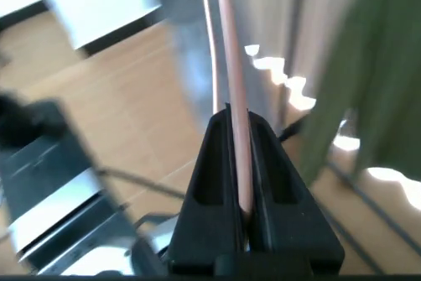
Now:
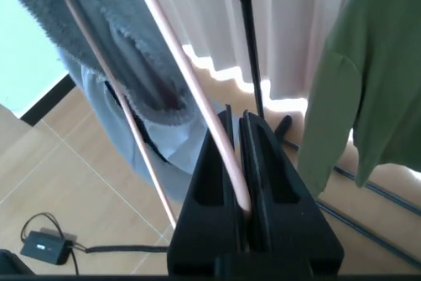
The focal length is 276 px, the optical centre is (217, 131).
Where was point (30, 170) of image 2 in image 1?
[72, 93]
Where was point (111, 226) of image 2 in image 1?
[123, 159]
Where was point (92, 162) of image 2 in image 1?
[126, 102]
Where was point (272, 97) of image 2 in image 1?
[304, 94]
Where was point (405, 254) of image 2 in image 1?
[374, 264]
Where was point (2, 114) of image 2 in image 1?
[65, 41]
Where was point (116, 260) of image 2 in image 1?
[119, 187]
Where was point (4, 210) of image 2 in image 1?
hidden
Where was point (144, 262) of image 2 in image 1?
[141, 196]
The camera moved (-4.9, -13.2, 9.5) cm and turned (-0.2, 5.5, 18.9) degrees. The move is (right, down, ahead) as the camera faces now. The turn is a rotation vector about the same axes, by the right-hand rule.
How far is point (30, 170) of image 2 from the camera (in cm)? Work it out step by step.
In image 1: (72, 93)
Lens distortion: small
Corrected for the turn = (72, 93) rotated by (0.2, -5.5, -18.9) degrees = (32, 146)
Parallax in y = 146 - 170 = -24 px
Pixels from centre = 146 - 131 = 15 px
Depth = (focal length * move down - pixels from centre * move ahead) / parallax = (276 * (-13.2) - 15 * 9.5) / (-24) = (-3643.2 - 142.5) / (-24) = -3785.7 / (-24) = 157.7 cm
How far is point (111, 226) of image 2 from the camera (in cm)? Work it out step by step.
In image 1: (123, 159)
Lens distortion: small
Corrected for the turn = (123, 159) rotated by (0.2, -5.5, -18.9) degrees = (108, 193)
Parallax in y = 193 - 226 = -33 px
Pixels from centre = 193 - 131 = 62 px
Depth = (focal length * move down - pixels from centre * move ahead) / parallax = (276 * (-13.2) - 62 * 9.5) / (-33) = (-3643.2 - 589) / (-33) = -4232.2 / (-33) = 128.2 cm
